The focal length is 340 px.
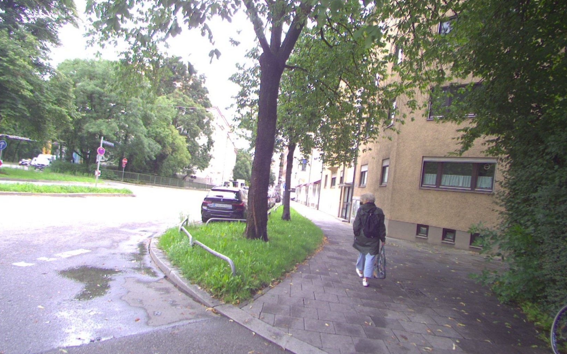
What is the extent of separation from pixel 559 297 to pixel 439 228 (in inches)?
349

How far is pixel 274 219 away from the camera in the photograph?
1474 centimetres

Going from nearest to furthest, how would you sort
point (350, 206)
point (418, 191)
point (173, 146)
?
1. point (418, 191)
2. point (350, 206)
3. point (173, 146)

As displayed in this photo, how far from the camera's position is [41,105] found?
23.3 metres

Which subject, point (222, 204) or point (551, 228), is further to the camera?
point (222, 204)

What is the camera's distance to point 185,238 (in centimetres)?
705

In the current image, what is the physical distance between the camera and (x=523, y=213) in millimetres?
6523

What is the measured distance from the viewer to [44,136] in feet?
85.6

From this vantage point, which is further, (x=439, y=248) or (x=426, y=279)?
(x=439, y=248)

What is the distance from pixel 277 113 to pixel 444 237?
928 centimetres

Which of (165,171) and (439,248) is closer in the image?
(439,248)

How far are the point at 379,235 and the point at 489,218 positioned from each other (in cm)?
873

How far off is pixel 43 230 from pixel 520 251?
9.58 meters

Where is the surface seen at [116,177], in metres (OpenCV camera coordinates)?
(-20.10, 0.05, 40.37)

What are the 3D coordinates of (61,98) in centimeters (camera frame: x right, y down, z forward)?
(-1610, -549, 2444)

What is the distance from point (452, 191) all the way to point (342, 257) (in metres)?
7.45

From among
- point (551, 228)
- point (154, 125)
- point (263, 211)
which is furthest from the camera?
point (154, 125)

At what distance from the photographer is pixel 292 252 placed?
718cm

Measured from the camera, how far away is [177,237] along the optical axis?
23.9 feet

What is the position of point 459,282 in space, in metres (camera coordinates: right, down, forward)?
(3.70, 2.14, 7.26)

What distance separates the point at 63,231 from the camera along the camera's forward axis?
7.51 m

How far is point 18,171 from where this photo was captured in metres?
28.0

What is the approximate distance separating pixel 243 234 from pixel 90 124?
3656 centimetres
